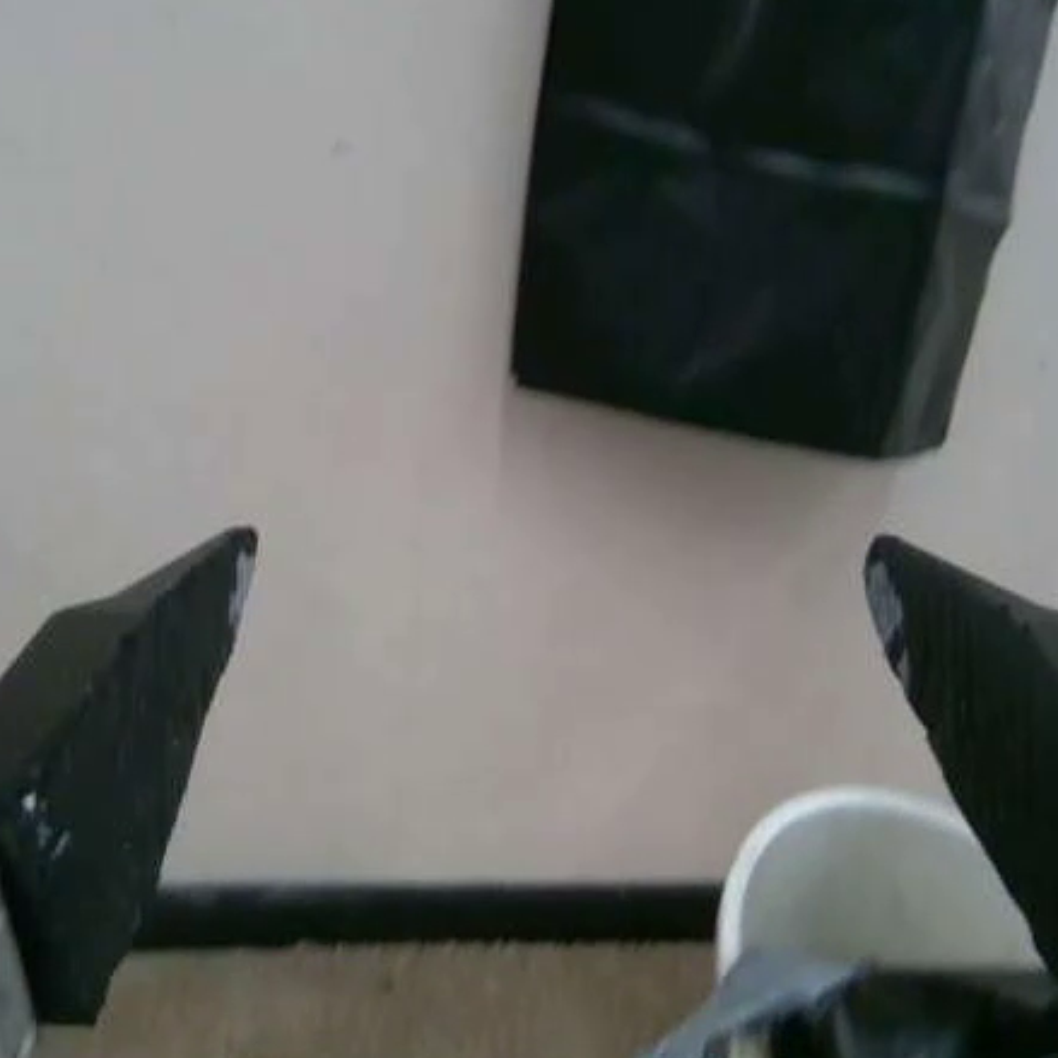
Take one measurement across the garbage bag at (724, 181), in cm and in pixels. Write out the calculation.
True span ~ 28.9 cm
Opposite edges: (534, 155), (1005, 220)
Apparent span = sqrt((1005 - 534)**2 + (220 - 155)**2) = 475 px
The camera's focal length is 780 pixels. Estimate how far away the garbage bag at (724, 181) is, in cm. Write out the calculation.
Depth = focal length * true span / apparent span = 780 * 28.9 / 475 = 47.5 cm
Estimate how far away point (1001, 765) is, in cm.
9.7
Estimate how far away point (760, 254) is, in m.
0.454
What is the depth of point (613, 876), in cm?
70.5
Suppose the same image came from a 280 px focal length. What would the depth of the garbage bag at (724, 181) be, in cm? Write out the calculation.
Depth = focal length * true span / apparent span = 280 * 28.9 / 475 = 17.0 cm
